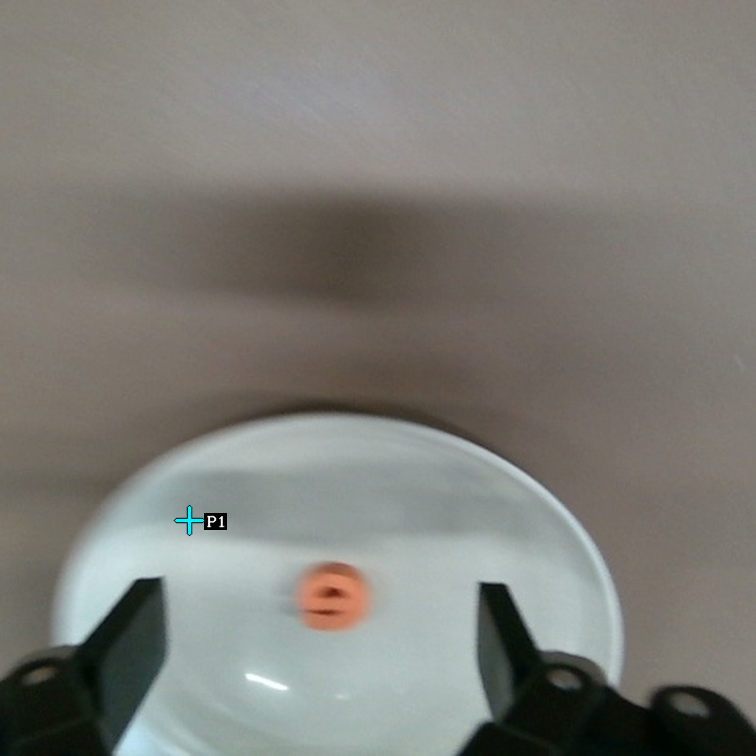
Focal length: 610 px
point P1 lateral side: Left
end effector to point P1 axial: 55mm
